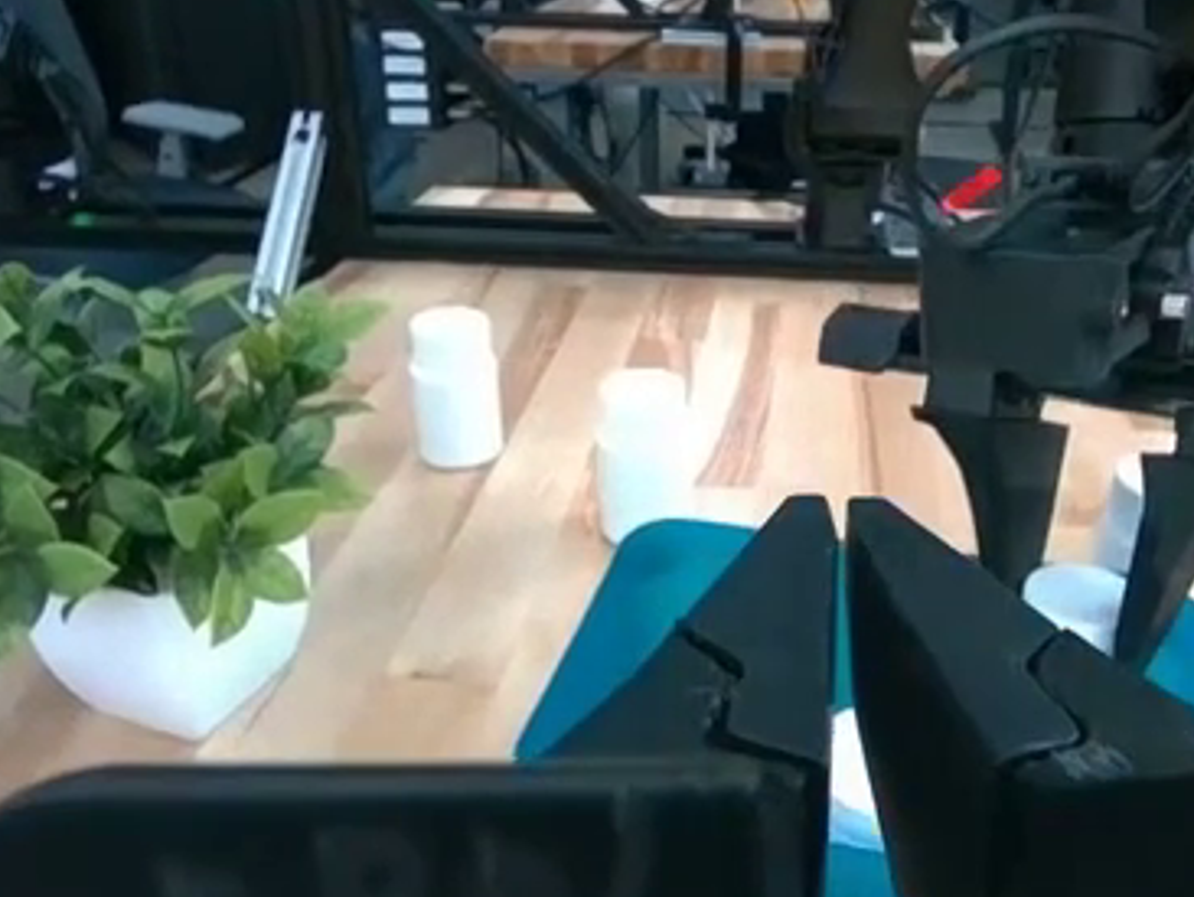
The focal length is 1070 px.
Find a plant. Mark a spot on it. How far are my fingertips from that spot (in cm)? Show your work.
Where the fingertips would meet: at (862, 552), depth ≈ 10.9 cm
Plant: at (102, 448), depth ≈ 30.8 cm
Ahead = object depth − fingertip depth = 30.8 − 10.9 = 19.9 cm
Right of the fingertips ≈ -20.3 cm
Down from the fingertips ≈ 0.4 cm
Straight-line distance = √(ahead² + right² + down²) = √(19.9² + (-20.3)² + 0.4²) = 28.4 cm
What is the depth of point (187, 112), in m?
2.291
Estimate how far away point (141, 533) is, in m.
0.318
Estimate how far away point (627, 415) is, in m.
0.434
